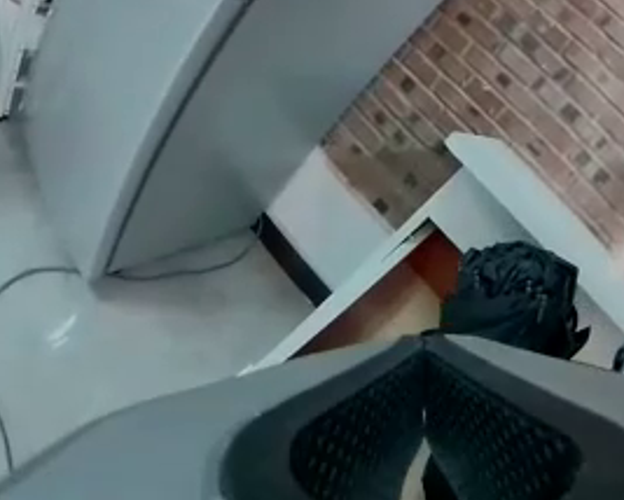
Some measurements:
the umbrella at (512,295) distance to camera:
20.4 cm.
direct distance pixel (167,96)–the umbrella at (512,295):
48.0 cm.
camera depth of pixel (552,68):
62.3 cm.
d(the drawer at (377,314), pixel (482,318)):
24.4 cm.
further back: pixel (167,96) or pixel (473,302):
Pixel (167,96).
